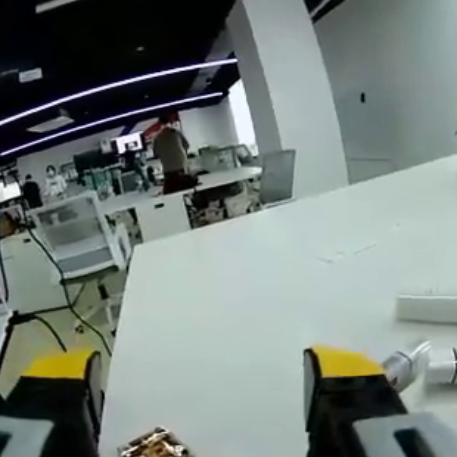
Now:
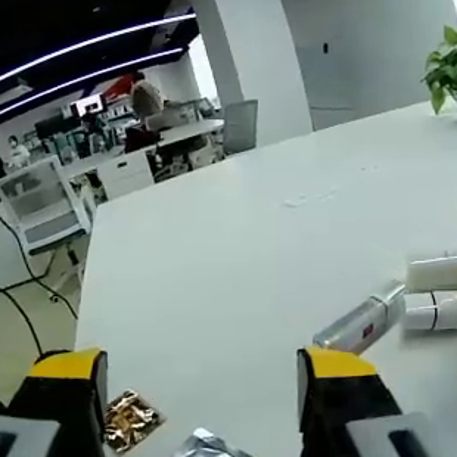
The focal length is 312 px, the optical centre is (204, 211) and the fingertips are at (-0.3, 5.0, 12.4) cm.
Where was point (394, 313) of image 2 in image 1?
[418, 367]
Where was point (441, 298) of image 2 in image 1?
out of view
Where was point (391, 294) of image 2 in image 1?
[416, 349]
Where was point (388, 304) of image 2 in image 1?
[413, 359]
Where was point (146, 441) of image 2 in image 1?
out of view
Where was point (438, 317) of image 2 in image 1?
out of view
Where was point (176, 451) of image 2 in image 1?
out of view
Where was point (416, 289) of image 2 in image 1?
[440, 344]
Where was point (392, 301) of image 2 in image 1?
[417, 356]
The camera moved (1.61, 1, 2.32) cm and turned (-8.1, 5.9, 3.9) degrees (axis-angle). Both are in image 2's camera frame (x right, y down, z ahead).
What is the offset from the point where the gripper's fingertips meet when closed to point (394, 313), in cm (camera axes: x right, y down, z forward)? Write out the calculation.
Match in image 1: (418, 367)
Lens distortion: too large to triangulate
Estimated depth ≈ 27.3 cm
Right of the camera ≈ 20.1 cm
Down from the camera ≈ 10.7 cm
From the fingertips = (right, down, depth) - fingertips = (20.1, 10.7, 27.3) - (-0.3, 5.0, 12.4) = (20.4, 5.7, 14.9) cm
Would the fingertips close on that exact spot? no
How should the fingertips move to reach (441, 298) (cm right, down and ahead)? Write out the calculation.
Match in image 1: out of view, so can't triangulate
Estimated depth ≈ 23.6 cm
Right of the camera ≈ 23.7 cm
Down from the camera ≈ 8.7 cm
From the fingertips = (right, down, depth) - fingertips = (23.7, 8.7, 23.6) - (-0.3, 5.0, 12.4) = (24.0, 3.7, 11.2) cm
Would the fingertips close on that exact spot? no
